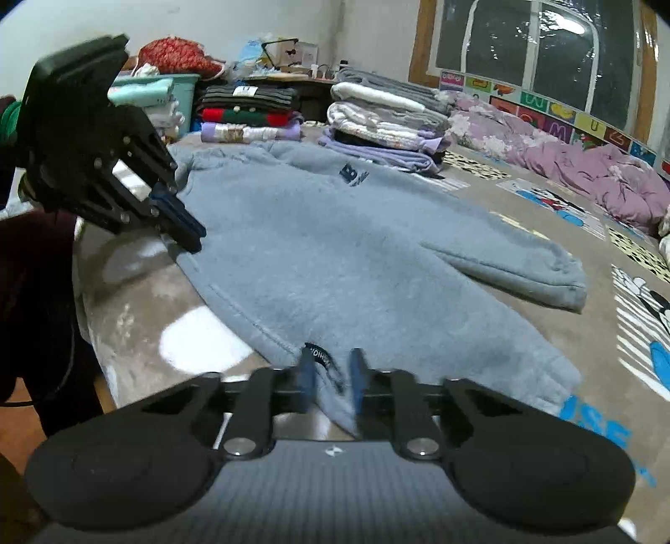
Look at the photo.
In this picture, how far from the camera is the grey sweatshirt at x=348, y=251?
23.0 cm
Could you check which is nearer to the camera, the point at x=253, y=291 or the point at x=266, y=210?
the point at x=253, y=291
From this vantage point, how far off is the point at x=444, y=187?
48.4 cm
